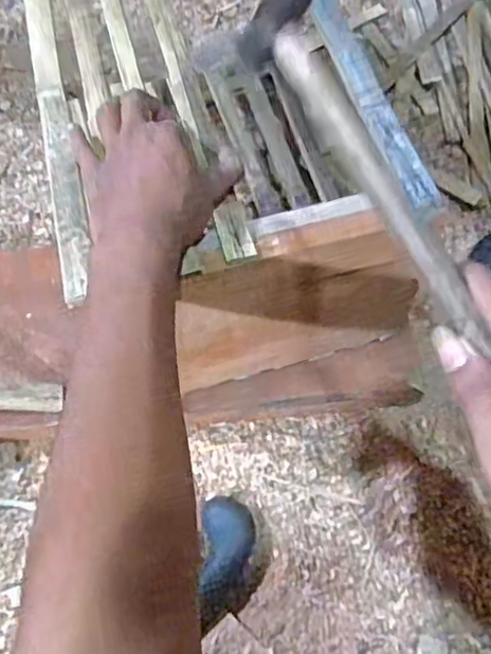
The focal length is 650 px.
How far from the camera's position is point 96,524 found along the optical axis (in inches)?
10.36

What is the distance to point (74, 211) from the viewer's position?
17.97 inches

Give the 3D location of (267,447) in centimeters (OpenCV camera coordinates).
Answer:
(2.1, 11.5, 62.7)

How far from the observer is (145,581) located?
254 mm

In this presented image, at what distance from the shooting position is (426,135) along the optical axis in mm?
812

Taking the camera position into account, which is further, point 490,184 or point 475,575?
point 490,184

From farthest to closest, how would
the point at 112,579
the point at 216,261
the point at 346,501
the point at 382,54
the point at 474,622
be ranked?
the point at 382,54 → the point at 346,501 → the point at 474,622 → the point at 216,261 → the point at 112,579

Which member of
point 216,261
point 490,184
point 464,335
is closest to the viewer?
point 464,335

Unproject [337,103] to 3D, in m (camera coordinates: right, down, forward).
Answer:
(0.041, -0.100, 0.288)

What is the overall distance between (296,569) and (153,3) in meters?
0.519

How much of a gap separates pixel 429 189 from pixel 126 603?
0.340 meters

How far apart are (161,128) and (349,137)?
0.583 ft

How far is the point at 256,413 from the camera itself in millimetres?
638

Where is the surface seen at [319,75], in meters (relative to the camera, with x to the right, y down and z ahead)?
(0.033, -0.112, 0.286)

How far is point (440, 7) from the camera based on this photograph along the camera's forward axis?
0.913 metres

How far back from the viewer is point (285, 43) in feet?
0.945

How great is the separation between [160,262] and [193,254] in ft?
0.201

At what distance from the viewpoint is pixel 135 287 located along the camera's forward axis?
13.89 inches

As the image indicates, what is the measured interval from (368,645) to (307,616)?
56mm

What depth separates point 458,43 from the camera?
86.9 centimetres

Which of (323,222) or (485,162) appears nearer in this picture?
(323,222)

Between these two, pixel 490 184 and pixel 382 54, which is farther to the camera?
pixel 382 54

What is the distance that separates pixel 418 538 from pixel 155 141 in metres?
0.402
